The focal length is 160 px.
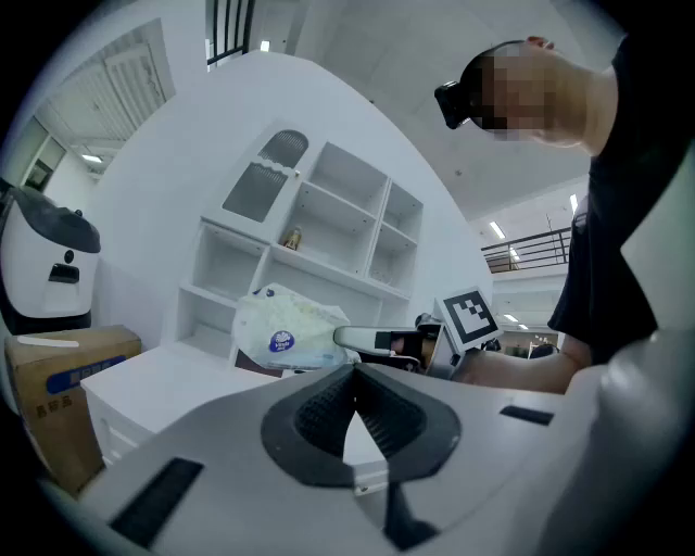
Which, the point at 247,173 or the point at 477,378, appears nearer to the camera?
the point at 477,378

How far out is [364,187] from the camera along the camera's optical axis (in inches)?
37.18

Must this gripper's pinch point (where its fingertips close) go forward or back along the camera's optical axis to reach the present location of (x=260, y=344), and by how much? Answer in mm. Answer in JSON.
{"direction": "forward", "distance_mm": 38}

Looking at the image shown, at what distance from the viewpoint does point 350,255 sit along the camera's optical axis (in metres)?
0.923

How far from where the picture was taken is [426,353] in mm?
162

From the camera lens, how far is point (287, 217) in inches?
26.76

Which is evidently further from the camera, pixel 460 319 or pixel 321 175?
pixel 321 175

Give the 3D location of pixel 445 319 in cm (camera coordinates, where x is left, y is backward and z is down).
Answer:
(-10.1, -15.4, 4.3)

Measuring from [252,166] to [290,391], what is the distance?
0.806 metres

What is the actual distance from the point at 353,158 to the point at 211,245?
2.705 feet

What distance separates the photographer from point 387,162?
3.744 ft

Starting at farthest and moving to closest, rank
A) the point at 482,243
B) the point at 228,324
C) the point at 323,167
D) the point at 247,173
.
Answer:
the point at 482,243, the point at 323,167, the point at 228,324, the point at 247,173

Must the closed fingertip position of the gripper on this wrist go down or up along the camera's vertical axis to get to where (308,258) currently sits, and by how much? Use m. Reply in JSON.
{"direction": "up", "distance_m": 0.132}

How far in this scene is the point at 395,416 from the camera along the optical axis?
0.066m

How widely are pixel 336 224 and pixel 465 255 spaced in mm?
1351

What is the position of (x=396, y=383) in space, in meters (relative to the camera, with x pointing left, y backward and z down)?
(-0.025, -0.076, 0.056)

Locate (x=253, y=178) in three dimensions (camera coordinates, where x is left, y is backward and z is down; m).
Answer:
(0.388, -0.551, -0.409)

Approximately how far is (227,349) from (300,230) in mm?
668

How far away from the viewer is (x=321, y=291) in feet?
2.897

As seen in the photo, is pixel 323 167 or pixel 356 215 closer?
pixel 356 215

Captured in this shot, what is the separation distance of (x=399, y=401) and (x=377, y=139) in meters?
1.678

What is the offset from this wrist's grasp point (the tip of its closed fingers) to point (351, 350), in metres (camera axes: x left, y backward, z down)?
(0.005, -0.096, 0.041)

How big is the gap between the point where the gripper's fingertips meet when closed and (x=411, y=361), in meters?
0.094

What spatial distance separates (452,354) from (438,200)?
1.655m

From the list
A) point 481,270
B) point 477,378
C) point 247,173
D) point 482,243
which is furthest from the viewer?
point 482,243

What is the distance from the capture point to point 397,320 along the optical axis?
83.1 cm

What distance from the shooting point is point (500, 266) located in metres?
3.339
